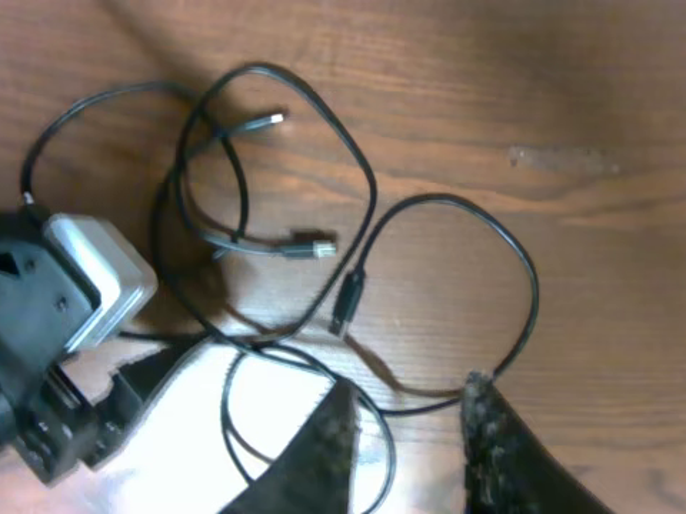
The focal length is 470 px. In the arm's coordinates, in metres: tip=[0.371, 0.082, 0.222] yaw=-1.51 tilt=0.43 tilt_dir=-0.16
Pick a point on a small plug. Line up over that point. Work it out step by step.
Small plug: at (355, 280)
Where the gripper would land: (369, 303)
Error right in the picture: about -0.010 m
Error up in the picture: about 0.016 m
Picture right, in the arm's axes = (cos(yaw), sin(yaw)) = (cos(-1.51), sin(-1.51)) = (0.061, -0.998)
Picture up, in the arm's axes = (-sin(yaw), cos(yaw)) = (0.998, 0.061)
Move = error right * picture right + error up * picture up = -0.010 * (0.061, -0.998) + 0.016 * (0.998, 0.061) = (0.015, 0.011) m
Goal = tip + move = (0.371, 0.082) + (0.015, 0.011) = (0.386, 0.093) m
Length of the move = sqrt(0.015^2 + 0.011^2) = 0.019 m
Lined up to begin with (within 0.02 m)? 0.019 < 0.02, so yes
